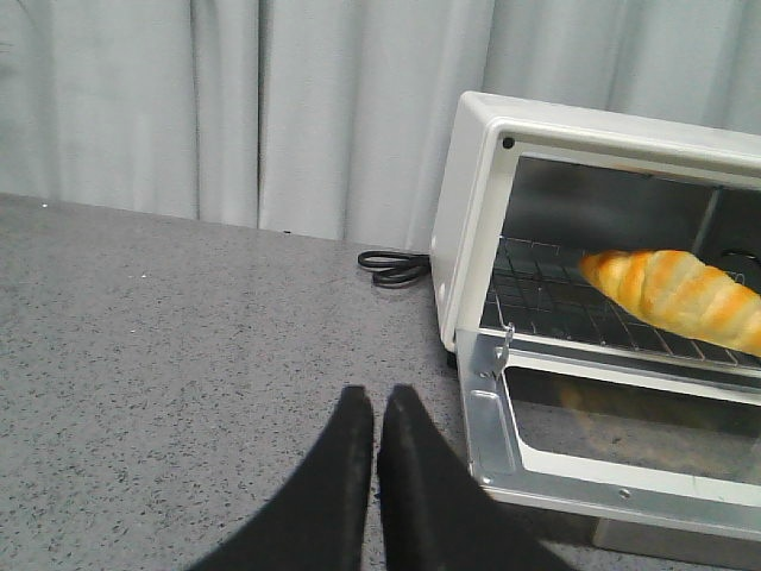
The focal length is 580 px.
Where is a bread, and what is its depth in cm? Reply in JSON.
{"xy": [667, 288], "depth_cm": 41.4}
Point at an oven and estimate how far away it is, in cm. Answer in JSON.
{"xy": [607, 416], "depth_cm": 44.3}
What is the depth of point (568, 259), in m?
0.622
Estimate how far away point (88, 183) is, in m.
0.708
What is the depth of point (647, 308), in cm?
41.7
